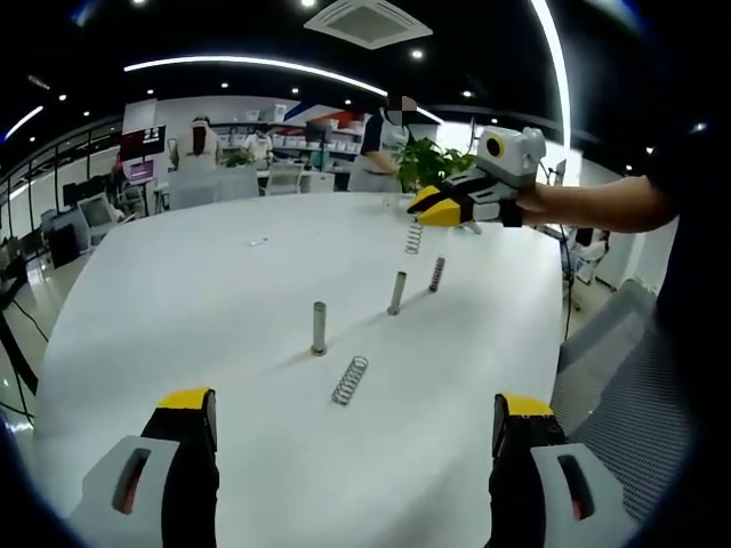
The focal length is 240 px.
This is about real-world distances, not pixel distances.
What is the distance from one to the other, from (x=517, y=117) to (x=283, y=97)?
4.748 metres

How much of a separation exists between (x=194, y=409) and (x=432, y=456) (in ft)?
0.538

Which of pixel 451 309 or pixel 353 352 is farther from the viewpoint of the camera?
pixel 451 309

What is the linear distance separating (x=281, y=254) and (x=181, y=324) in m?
0.251

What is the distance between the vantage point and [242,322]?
0.849 ft

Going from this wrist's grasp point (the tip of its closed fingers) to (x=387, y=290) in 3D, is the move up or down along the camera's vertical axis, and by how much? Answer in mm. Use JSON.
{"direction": "up", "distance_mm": 47}

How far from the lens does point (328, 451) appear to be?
0.473 ft

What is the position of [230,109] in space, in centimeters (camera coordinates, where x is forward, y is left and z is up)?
(319.0, 251.7, 331.2)

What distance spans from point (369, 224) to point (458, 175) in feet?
1.540

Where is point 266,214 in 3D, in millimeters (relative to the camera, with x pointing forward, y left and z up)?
(741, 320, 230)

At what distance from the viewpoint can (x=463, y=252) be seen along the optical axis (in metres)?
0.600

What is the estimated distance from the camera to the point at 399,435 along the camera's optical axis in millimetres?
162

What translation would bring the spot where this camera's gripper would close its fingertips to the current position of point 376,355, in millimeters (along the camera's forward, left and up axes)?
(129, -11, -17)

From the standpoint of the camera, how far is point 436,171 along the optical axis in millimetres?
787

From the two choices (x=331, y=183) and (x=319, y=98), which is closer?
(x=331, y=183)

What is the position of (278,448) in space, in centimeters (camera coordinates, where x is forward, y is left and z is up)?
(13.9, 6.2, -12.1)

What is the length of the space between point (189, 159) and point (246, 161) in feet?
4.685

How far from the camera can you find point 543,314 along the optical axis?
13.98 inches

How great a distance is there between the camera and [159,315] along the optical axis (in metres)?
0.234

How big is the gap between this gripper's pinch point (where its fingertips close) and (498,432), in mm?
67

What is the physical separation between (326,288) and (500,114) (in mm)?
5356

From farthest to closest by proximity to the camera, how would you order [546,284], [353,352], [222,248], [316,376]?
[546,284]
[222,248]
[353,352]
[316,376]

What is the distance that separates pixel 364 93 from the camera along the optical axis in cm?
422.8

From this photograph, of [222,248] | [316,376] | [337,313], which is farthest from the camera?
[222,248]

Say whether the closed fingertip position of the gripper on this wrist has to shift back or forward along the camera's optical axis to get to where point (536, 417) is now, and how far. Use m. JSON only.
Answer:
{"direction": "back", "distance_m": 0.047}

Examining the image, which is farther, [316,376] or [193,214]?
[193,214]

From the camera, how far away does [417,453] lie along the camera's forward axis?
0.147 meters
